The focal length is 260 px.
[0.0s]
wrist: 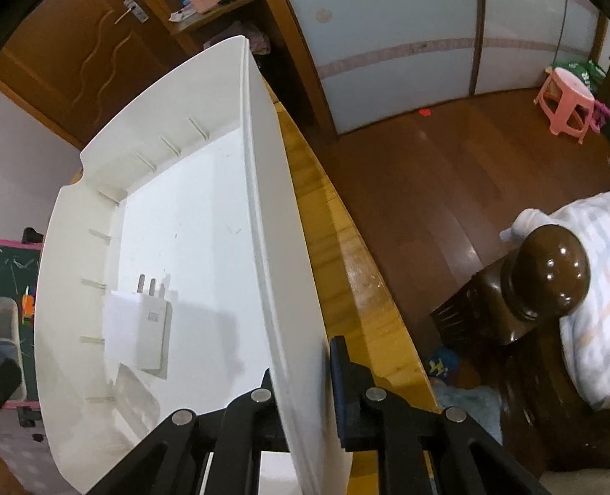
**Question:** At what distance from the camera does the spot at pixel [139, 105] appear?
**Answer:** Around 179 millimetres.

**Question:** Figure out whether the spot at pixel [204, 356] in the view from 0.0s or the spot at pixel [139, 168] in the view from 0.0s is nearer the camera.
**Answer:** The spot at pixel [204, 356] in the view from 0.0s.

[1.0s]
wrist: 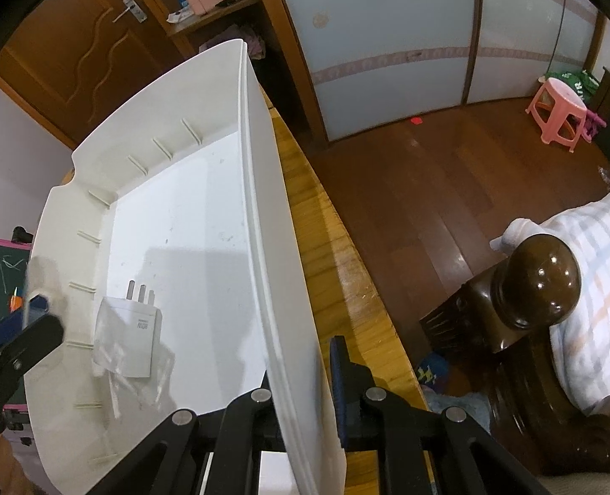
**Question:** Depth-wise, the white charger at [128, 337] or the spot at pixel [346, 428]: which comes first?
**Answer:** The spot at pixel [346, 428].

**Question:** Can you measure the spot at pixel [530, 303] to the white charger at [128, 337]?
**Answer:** Around 381 millimetres.

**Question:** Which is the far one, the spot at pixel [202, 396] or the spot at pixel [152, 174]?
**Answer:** The spot at pixel [152, 174].

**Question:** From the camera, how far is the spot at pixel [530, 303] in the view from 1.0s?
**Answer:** Around 206 millimetres.

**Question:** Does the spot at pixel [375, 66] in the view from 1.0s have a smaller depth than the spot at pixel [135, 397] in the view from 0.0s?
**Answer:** No.

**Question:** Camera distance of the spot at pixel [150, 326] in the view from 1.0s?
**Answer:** Around 162 millimetres.

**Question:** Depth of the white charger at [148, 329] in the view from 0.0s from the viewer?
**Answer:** Around 157 millimetres.

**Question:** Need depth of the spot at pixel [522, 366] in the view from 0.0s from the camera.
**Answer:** Around 309 millimetres.

